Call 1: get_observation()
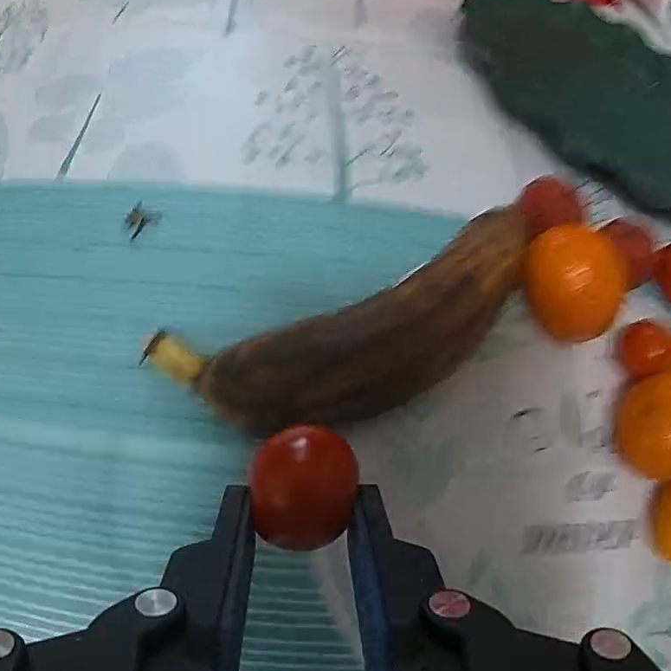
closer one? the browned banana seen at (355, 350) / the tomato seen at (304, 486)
Looks like the tomato.
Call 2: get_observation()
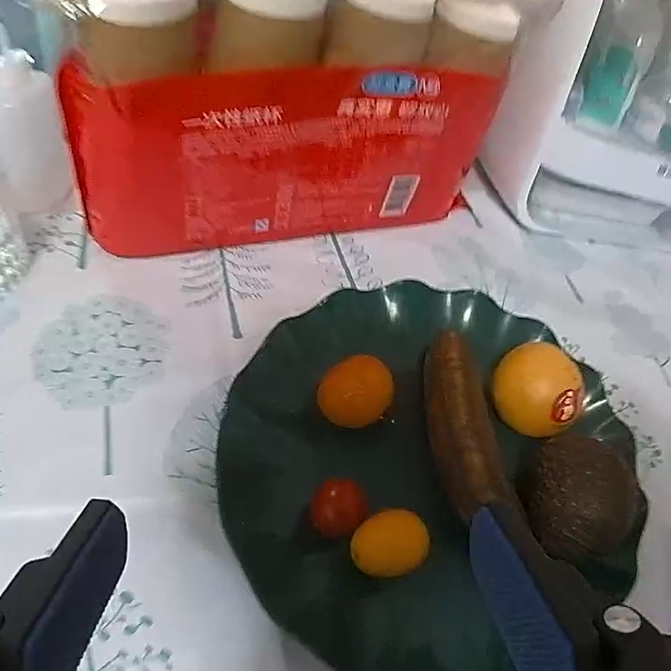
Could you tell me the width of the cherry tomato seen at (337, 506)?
Roughly 2.6 centimeters.
